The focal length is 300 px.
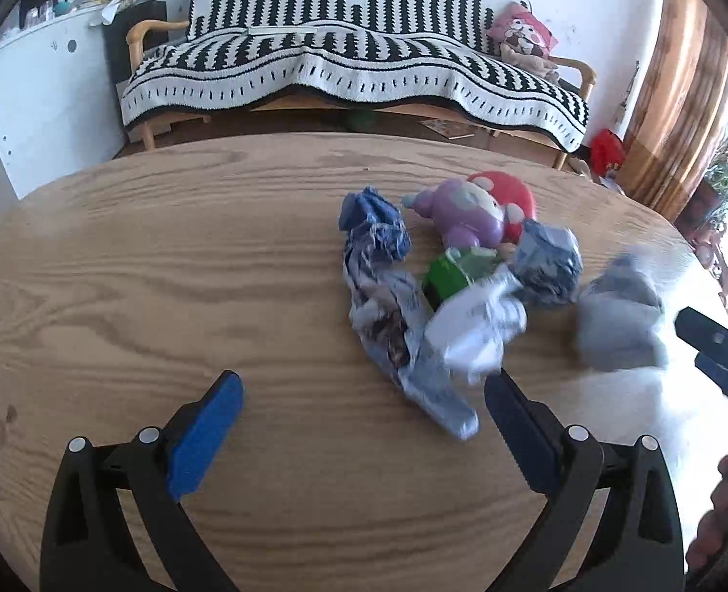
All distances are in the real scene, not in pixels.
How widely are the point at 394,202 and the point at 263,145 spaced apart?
0.13 metres

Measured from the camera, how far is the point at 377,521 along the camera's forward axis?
9.0 centimetres

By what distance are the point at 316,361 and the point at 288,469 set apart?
1.92 inches

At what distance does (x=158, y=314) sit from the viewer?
128 millimetres

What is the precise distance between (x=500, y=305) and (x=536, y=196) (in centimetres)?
21.5

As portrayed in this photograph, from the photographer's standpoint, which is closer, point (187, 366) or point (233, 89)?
point (187, 366)

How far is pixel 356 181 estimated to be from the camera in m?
0.21

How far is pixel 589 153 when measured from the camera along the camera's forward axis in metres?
1.52

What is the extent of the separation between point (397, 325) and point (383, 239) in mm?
39

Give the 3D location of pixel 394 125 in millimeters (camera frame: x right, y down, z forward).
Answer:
(154, -826, 1274)

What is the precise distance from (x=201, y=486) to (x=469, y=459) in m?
0.11

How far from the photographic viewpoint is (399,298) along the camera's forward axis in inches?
4.61

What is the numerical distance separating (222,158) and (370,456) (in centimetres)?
24.4

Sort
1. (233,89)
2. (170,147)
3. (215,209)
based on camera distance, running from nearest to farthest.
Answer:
(215,209)
(170,147)
(233,89)

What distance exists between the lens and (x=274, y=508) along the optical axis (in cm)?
8.8

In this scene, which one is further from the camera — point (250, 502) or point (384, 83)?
point (384, 83)

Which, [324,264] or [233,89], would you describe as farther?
[233,89]

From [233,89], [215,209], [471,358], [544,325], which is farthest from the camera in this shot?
[233,89]

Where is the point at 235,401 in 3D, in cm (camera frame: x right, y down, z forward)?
(-4.9, 4.0, 10.1)

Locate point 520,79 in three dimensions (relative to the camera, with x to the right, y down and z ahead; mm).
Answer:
(504, -687, 662)

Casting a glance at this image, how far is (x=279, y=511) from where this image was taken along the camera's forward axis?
8.8 centimetres

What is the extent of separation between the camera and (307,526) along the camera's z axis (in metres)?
0.09

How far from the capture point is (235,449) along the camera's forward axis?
10.0 centimetres
